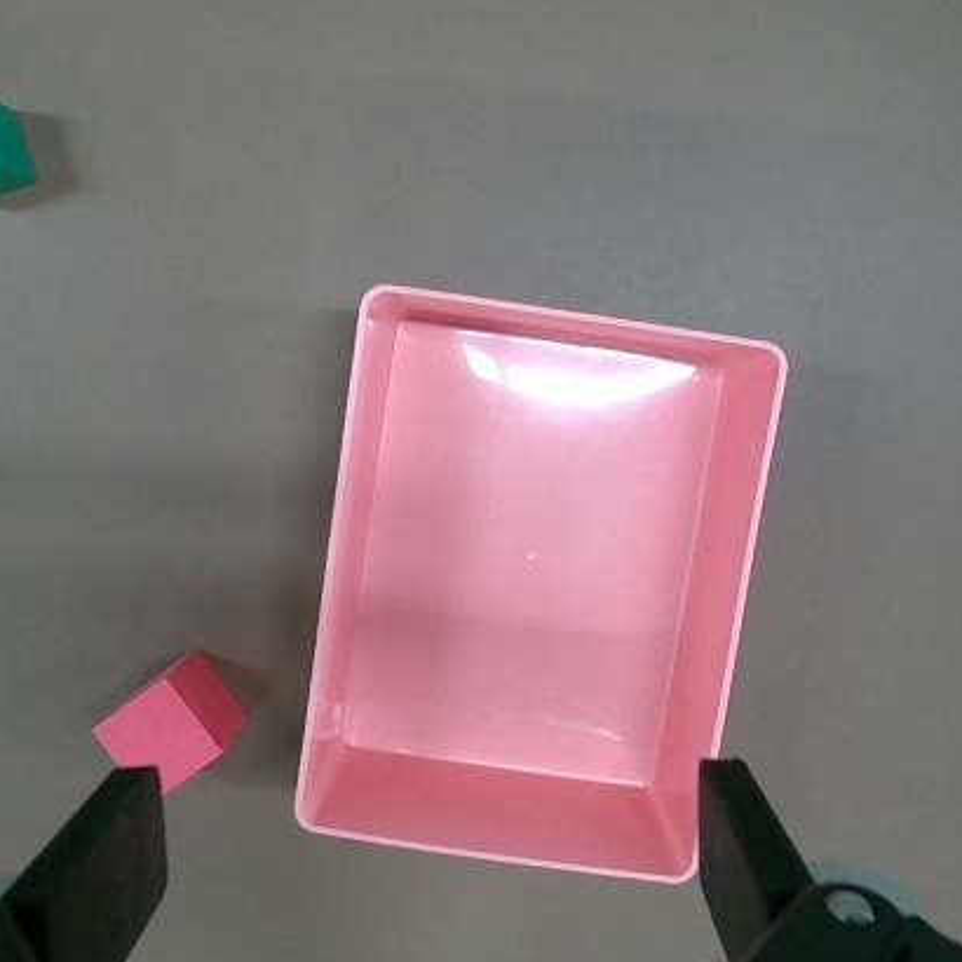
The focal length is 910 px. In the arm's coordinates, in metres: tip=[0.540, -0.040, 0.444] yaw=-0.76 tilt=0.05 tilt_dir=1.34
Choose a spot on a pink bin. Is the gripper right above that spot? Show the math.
Pink bin: at (557, 468)
Spot straight below the gripper: (486, 488)
Gap right in the picture ≈ 0.048 m
Gap up in the picture ≈ 0.012 m
Picture right, in the arm's axes = (cos(yaw), sin(yaw)) = (cos(-0.76), sin(-0.76)) = (0.725, -0.689)
Picture up, in the arm's axes = (-sin(yaw), cos(yaw)) = (0.689, 0.725)
Move = gap right × picture right + gap up × picture up = 0.048 × (0.725, -0.689) + 0.012 × (0.689, 0.725) = (0.043, -0.024) m
Goal = tip + move = (0.540, -0.040) + (0.043, -0.024) = (0.583, -0.064) m
Length of the move = √(0.043² + (-0.024)²) = 0.049 m
Lined up (within 0.02 m)? 0.049 ≥ 0.02, so no
